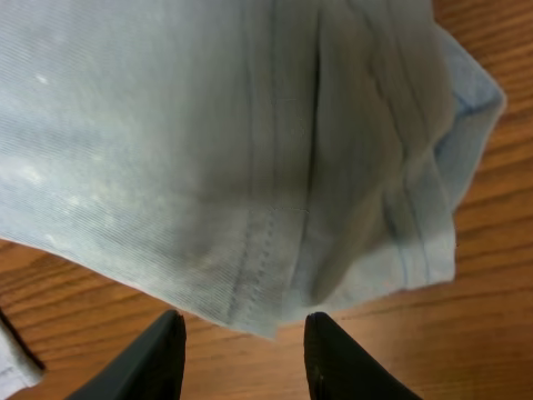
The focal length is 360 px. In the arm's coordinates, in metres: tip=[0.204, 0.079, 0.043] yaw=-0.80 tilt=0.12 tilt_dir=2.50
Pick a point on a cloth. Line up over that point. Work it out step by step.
Cloth: pixel (222, 146)
Spot straight below the gripper: (257, 242)
Gap right in the image ≈ -0.013 m
Gap up in the image ≈ 0.034 m
Image right, in the arm's axes = (cos(yaw), sin(yaw)) = (cos(-0.80), sin(-0.80)) = (0.697, -0.717)
Image up, in the arm's axes = (-sin(yaw), cos(yaw)) = (0.717, 0.697)
Move = gap right * image right + gap up * image up = -0.013 * (0.697, -0.717) + 0.034 * (0.717, 0.697) = (0.015, 0.033) m
New position = tip + move = (0.204, 0.079) + (0.015, 0.033) = (0.219, 0.112) m
Length of the move = sqrt(0.015^2 + 0.033^2) = 0.036 m
Lined up before moving (within 0.02 m)? 0.036 >= 0.02, so no
